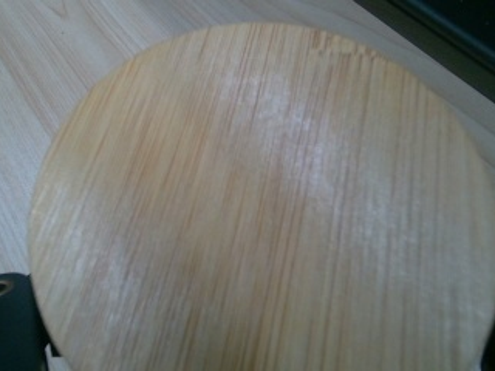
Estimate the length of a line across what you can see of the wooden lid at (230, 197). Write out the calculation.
Actual span ≈ 6.2 cm
Edge pixels: (34, 197), (494, 197)
Apparent span = 494 - 34 = 460 px
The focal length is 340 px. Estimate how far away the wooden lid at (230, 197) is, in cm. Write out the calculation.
Distance from the camera = focal length × actual span / apparent span = 340 × 6.2 / 460 = 4.6 cm
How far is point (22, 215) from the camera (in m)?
0.143
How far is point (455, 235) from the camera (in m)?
0.042
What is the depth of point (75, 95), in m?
0.167
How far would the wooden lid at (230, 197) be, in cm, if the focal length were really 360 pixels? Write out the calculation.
Distance from the camera = focal length × actual span / apparent span = 360 × 6.2 / 460 = 4.9 cm
